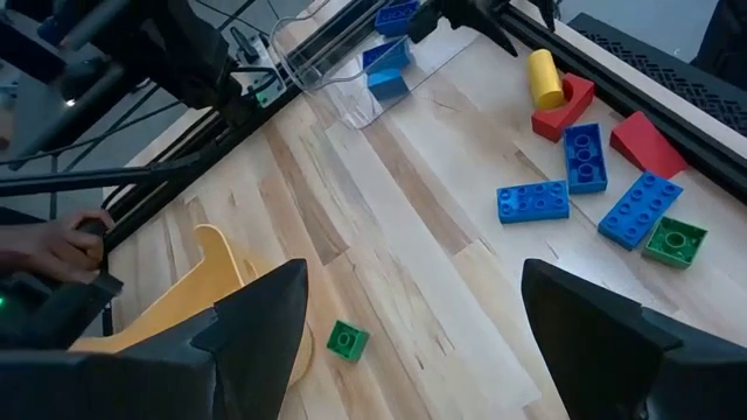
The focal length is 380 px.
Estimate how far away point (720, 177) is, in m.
0.315
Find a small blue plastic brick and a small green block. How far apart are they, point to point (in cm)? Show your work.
Small blue plastic brick: pixel (651, 194), depth ≈ 32.2 cm
Small green block: pixel (675, 240), depth ≈ 30.9 cm
Difference in the image plane ≈ 4.1 cm
Depth difference = 32.2 − 30.9 = 1.3 cm
Distance = √(difference in the image plane² + depth difference²) = √(4.1² + 1.3²) = 4.3 cm
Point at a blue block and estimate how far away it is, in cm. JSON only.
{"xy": [581, 135], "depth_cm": 36.3}
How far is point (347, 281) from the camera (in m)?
0.438
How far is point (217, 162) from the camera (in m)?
0.630
